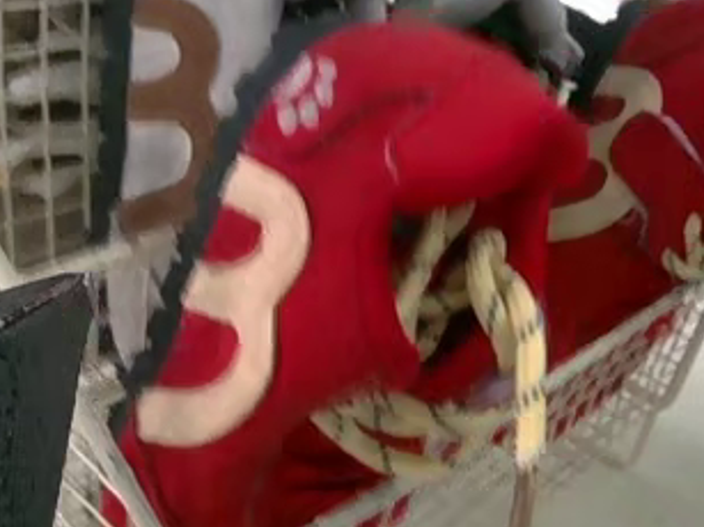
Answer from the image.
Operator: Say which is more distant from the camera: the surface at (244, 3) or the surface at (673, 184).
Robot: The surface at (673, 184) lies farther out.
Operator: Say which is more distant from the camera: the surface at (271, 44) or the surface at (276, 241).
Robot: The surface at (271, 44) lies farther out.
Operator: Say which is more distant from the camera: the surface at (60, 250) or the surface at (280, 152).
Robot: The surface at (60, 250) lies farther out.
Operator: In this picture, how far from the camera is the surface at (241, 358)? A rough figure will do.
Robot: Around 16 centimetres.
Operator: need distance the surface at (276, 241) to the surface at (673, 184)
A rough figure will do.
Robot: It comes to 17 centimetres.
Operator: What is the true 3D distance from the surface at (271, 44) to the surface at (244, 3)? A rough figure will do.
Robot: Straight line: 2 centimetres.
